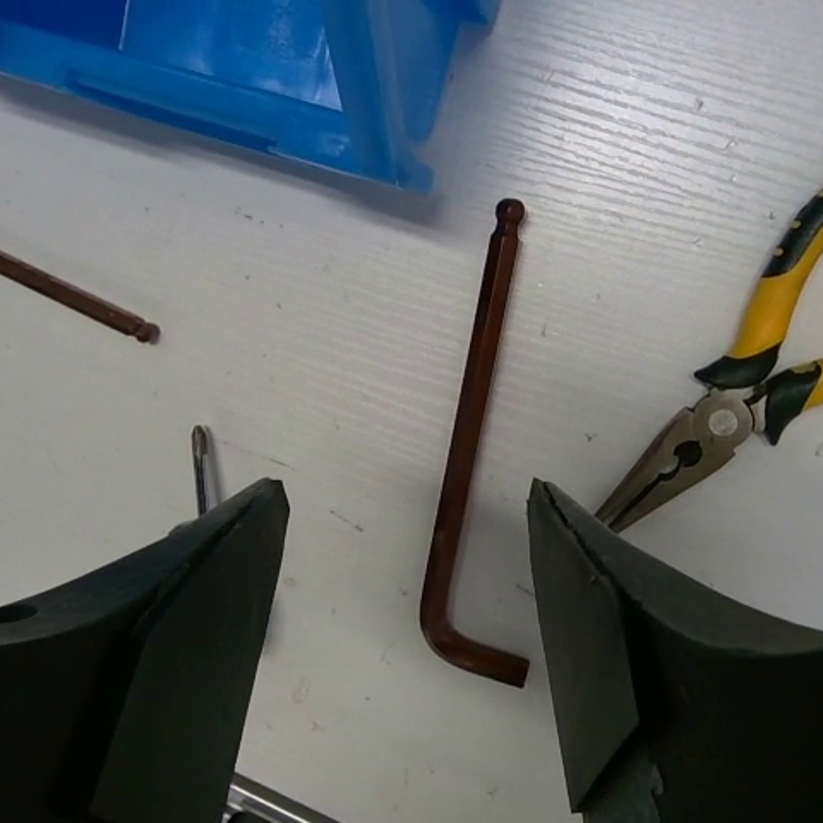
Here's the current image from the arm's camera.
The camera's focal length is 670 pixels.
Were this image turned on its side counterclockwise, would the yellow plier handle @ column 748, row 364 be shown below or above the brown hex key @ column 458, row 650? Return JSON.
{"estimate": "above"}

If a waterline drawn on the image rose steadily from its bottom edge, which of the yellow plier handle or the brown hex key @ column 458, row 650 would it reach first? Return JSON.
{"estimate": "the brown hex key"}

Which side edge of the image is the yellow plier handle not nearer to than the brown hex key @ column 458, row 650, right or left? Return JSON.
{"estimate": "left"}

If the picture were flipped upside down, would the yellow plier handle be below the brown hex key @ column 458, row 650? Return JSON.
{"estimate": "yes"}

